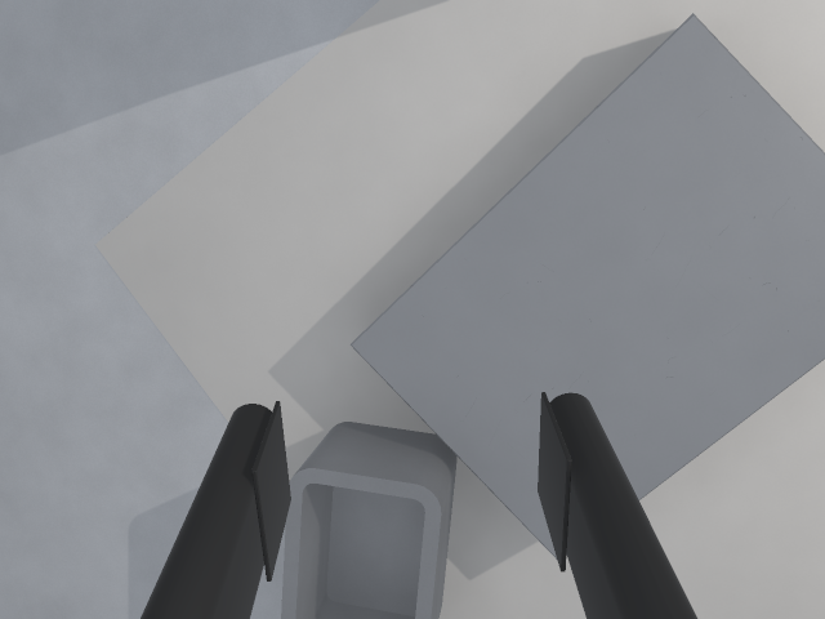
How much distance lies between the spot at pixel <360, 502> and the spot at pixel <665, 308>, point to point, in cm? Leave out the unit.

17

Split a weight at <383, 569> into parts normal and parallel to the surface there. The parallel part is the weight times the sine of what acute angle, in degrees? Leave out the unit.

0

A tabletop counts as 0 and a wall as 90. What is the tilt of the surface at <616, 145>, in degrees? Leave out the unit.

0

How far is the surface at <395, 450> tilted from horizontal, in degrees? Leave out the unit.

90

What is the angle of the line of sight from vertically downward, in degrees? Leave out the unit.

15

